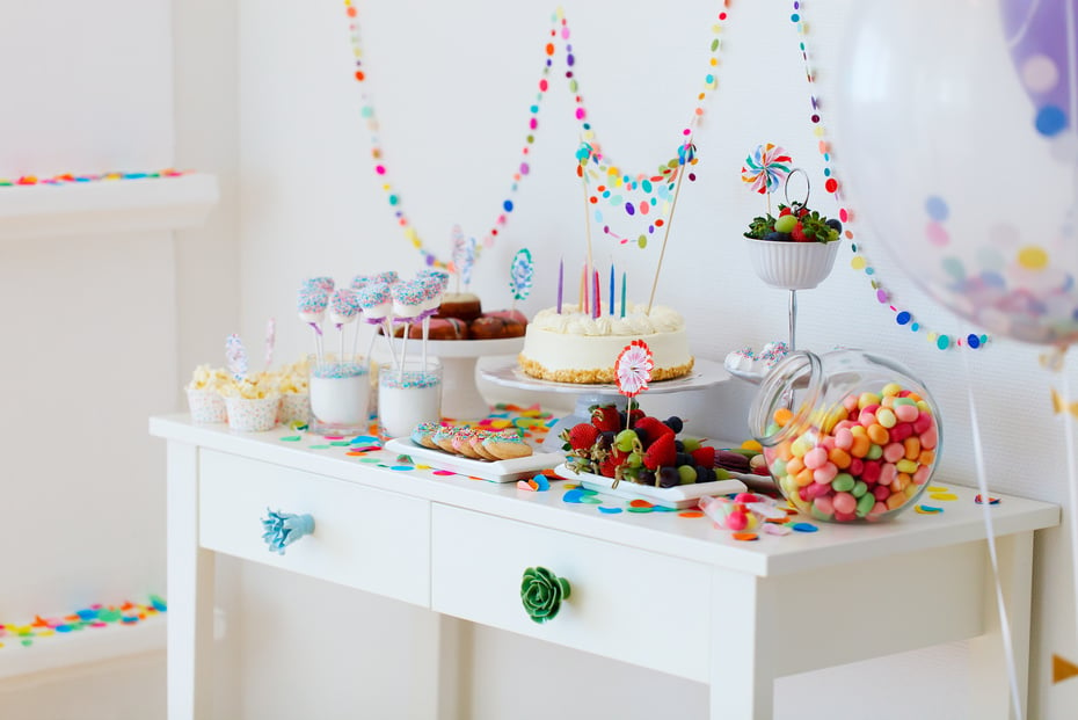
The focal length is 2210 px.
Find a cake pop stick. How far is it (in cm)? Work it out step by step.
Location: (407, 311)
Edge pixels: (401, 380), (409, 281)
Size in pixels = √((409 - 401)² + (380 - 281)²) = 99 px
Real size ≈ 12.7 cm
Distance = focal length · real size / size in pixels = 2210 · 12.7 / 99 = 283.5 cm
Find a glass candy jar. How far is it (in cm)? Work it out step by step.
Location: (846, 434)
Edge pixels: (760, 390), (930, 478)
Size in pixels = √((930 - 760)² + (478 - 390)²) = 191 px
Real size ≈ 20.7 cm
Distance = focal length · real size / size in pixels = 2210 · 20.7 / 191 = 239.5 cm
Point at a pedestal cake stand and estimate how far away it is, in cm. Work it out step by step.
Location: (601, 391)
Edge pixels: (487, 379), (730, 377)
Size in pixels = √((730 - 487)² + (379 - 377)²) = 243 px
Real size ≈ 30.4 cm
Distance = focal length · real size / size in pixels = 2210 · 30.4 / 243 = 276.5 cm
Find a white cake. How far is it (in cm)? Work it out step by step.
Location: (602, 344)
Edge pixels: (521, 351), (687, 340)
Size in pixels = √((687 - 521)² + (351 - 340)²) = 166 px
Real size ≈ 20.5 cm
Distance = focal length · real size / size in pixels = 2210 · 20.5 / 166 = 272.9 cm
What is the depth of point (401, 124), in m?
3.323
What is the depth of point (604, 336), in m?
2.687
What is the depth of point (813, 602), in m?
2.383
